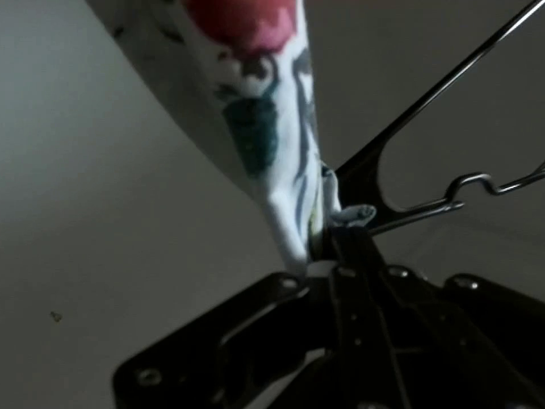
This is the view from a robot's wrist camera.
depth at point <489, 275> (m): 1.6
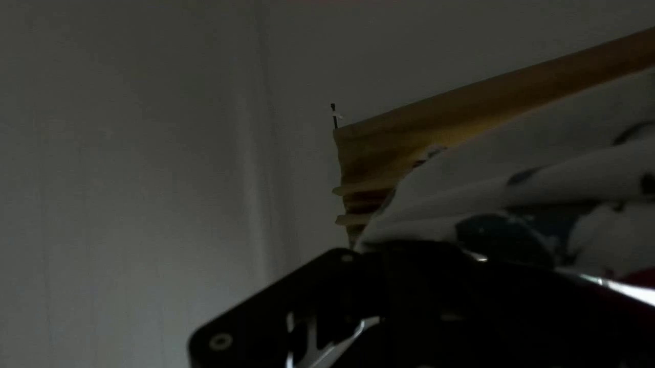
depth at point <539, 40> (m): 1.0
